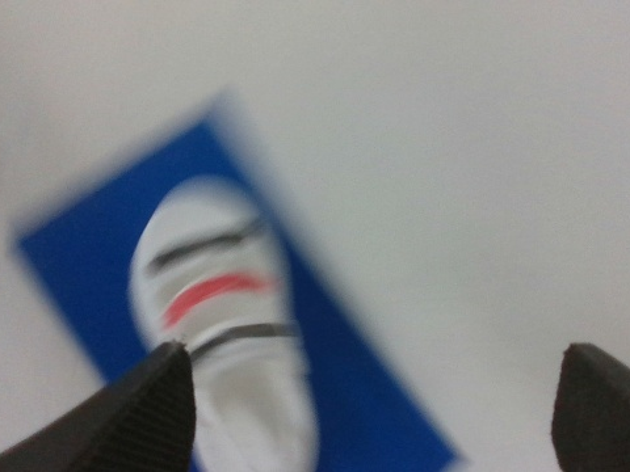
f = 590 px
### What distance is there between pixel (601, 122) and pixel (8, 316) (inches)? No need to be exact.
About 11 in

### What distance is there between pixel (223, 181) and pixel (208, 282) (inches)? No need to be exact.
About 2 in

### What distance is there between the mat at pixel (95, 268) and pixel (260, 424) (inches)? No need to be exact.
About 4 in

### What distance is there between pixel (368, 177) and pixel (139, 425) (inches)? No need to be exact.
About 7 in

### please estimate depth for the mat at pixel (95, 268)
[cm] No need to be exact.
About 25 cm

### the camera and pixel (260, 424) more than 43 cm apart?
No

